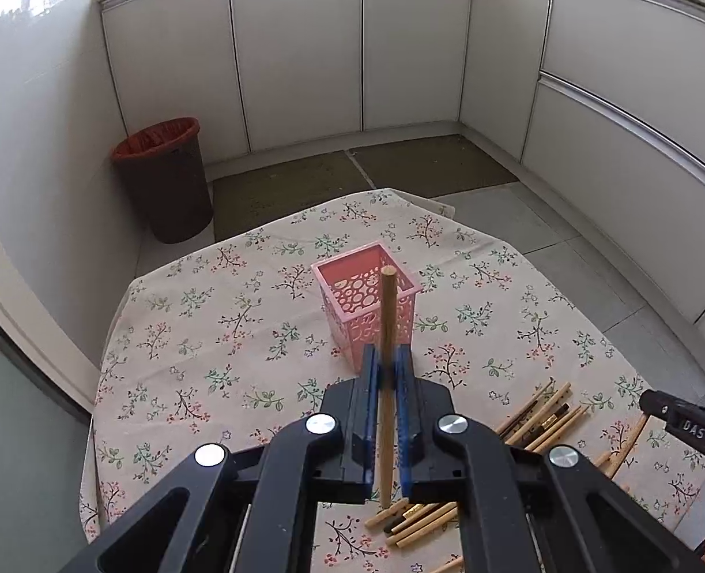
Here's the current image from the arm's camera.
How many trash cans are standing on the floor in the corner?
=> Just one
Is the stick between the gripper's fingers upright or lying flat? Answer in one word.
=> Upright
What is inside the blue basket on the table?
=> The basket is pink, and it looks empty.
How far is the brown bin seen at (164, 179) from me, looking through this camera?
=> 31.7 inches.
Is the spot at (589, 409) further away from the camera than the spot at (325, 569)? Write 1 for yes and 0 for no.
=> 1
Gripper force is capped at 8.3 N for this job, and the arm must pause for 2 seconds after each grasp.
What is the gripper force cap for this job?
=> The gripper force is capped at 8.3 N.
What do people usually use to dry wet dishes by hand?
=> A dish towel
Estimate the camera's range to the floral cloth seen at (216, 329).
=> 16.3 inches.
